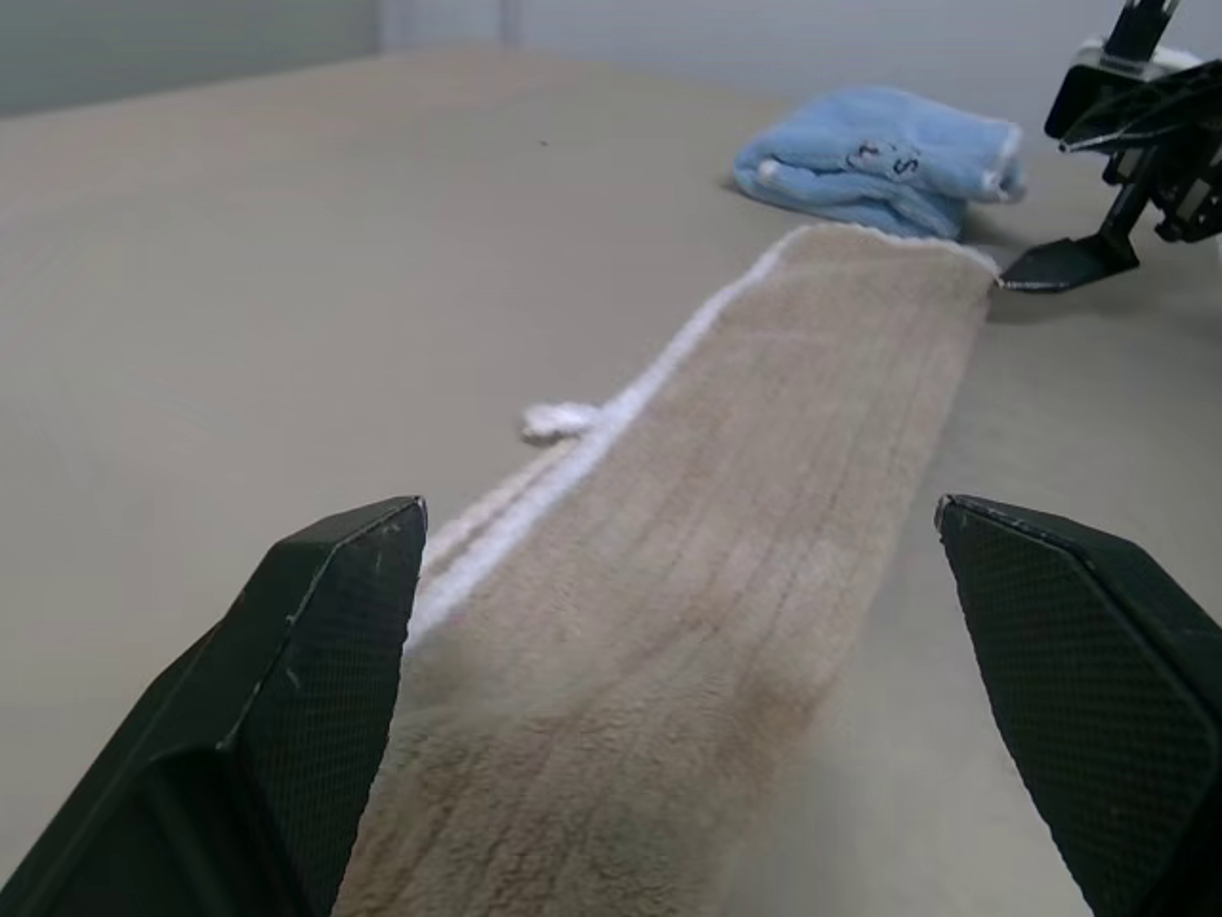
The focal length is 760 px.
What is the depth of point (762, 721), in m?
0.169
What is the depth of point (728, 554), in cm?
21.1
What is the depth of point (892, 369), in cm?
30.6
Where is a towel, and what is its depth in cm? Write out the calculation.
Location: (764, 497)
Edges: (472, 505), (841, 663)
Span in pixels = √((841 - 472)² + (663 - 505)²) = 401 px
Physical span ≈ 11.3 cm
Distance = focal length · physical span / span in pixels = 760 · 11.3 / 401 = 21.4 cm
